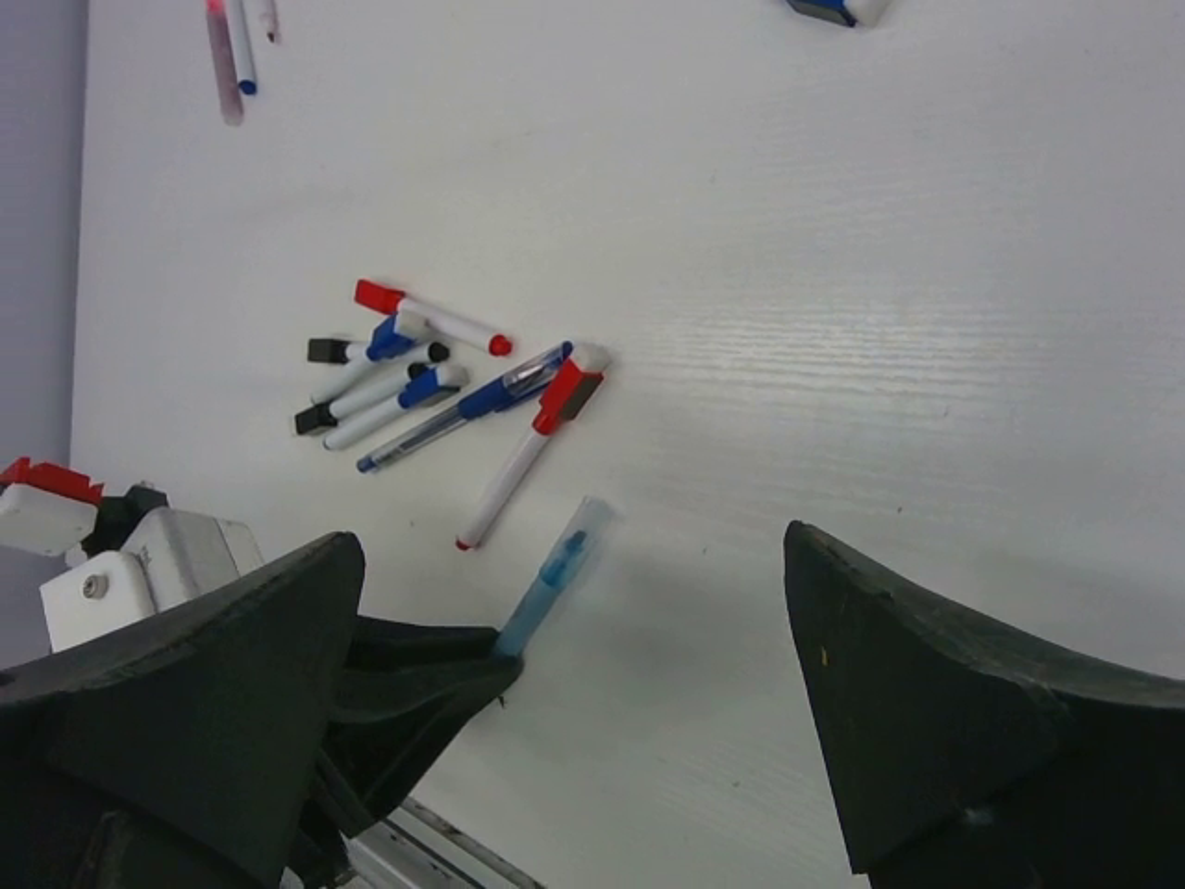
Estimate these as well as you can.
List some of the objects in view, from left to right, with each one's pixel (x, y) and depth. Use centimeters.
1. pink translucent pen: [232, 110], 46.6 cm
2. red whiteboard marker: [386, 300], 35.2 cm
3. blue translucent pen: [523, 382], 29.9 cm
4. red whiteboard marker: [582, 373], 27.5 cm

